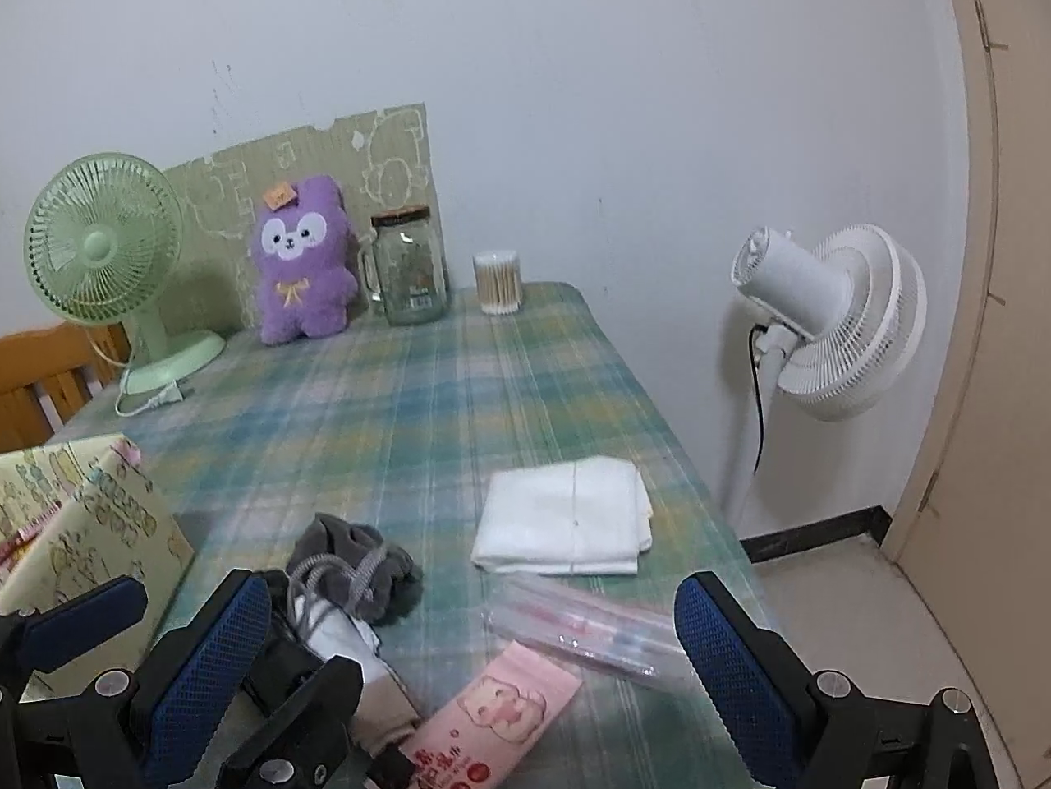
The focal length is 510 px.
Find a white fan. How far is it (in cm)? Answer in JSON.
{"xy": [846, 306], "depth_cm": 51.1}
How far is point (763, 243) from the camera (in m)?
0.530
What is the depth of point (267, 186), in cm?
62.4
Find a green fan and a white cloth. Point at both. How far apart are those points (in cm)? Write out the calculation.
Green fan: pixel (103, 229), depth ≈ 43.9 cm
White cloth: pixel (568, 519), depth ≈ 25.9 cm
Difference in the image plane ≈ 55.5 cm
Depth difference = 43.9 - 25.9 = 18.0 cm
Total distance = √(difference in the image plane² + depth difference²) = √(55.5² + 18.0²) = 58.3 cm
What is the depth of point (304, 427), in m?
0.431
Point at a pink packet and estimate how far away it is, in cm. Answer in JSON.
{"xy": [464, 752], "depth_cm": 17.0}
